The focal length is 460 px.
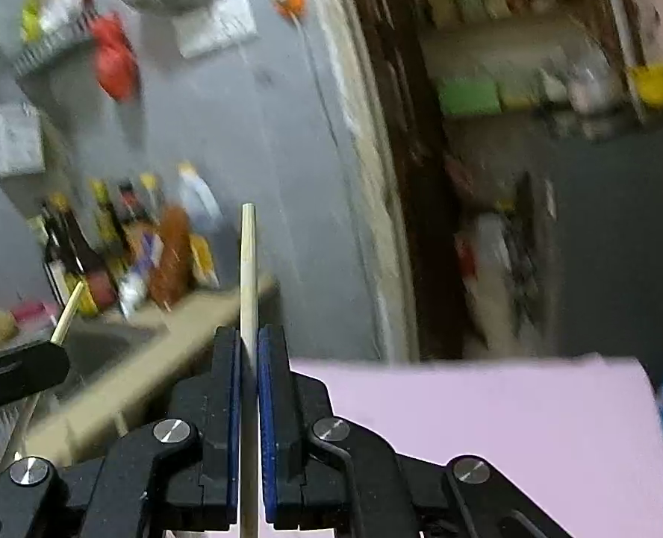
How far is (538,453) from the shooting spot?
1.220 feet

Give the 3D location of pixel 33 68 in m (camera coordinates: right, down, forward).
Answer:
(-0.693, -0.475, 0.846)

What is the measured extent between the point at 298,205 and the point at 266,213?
0.070 metres

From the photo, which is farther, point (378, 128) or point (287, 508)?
point (378, 128)

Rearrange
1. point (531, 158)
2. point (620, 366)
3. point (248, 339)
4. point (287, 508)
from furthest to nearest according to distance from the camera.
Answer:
point (531, 158) > point (620, 366) > point (248, 339) > point (287, 508)

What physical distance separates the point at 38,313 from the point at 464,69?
1851 mm

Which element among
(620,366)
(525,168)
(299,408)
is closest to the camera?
(299,408)

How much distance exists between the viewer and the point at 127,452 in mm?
73

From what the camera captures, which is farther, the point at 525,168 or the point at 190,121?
the point at 525,168

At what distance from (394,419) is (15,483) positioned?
16.93 inches

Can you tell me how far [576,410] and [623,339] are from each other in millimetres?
885

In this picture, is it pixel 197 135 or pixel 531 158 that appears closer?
pixel 197 135

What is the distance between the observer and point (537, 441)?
1.263ft

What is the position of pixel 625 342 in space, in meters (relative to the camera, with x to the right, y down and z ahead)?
(0.831, 0.219, 1.081)

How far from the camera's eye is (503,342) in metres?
1.765

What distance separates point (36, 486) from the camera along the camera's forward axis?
6.1cm

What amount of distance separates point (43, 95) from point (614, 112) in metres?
1.582

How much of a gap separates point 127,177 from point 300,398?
3.341 ft

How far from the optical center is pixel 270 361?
0.103m

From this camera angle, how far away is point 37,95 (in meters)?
0.923

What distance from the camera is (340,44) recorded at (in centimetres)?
71.2

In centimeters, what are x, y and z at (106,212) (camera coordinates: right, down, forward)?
(-49.7, -12.2, 92.9)

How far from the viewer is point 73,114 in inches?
37.79
